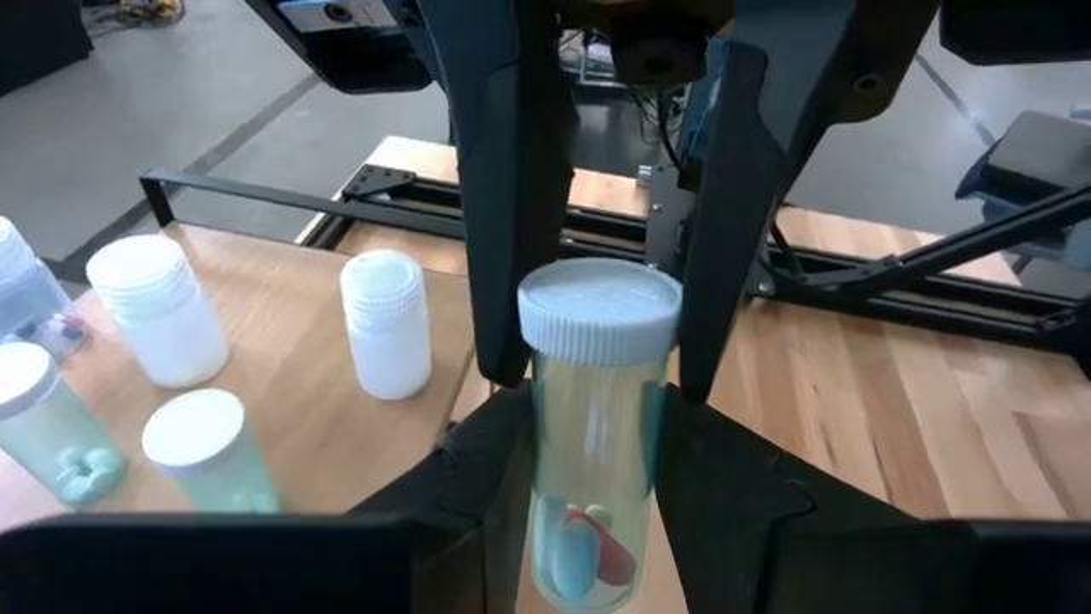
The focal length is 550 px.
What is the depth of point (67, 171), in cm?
206.5
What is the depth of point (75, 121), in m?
2.310
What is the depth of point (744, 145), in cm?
9.7
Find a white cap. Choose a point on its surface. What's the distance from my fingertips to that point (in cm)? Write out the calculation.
Where the fingertips would meet: pixel (600, 408), depth ≈ 11.0 cm
White cap: pixel (600, 304), depth ≈ 8.6 cm
Forward = object depth − fingertip depth = 8.6 − 11.0 = -2.4 cm
Right of the fingertips ≈ -0.2 cm
Down from the fingertips ≈ -2.0 cm
Total distance = √(forward² + right² + down²) = √((-2.4)² + (-0.2)² + (-2.0)²) = 3.1 cm
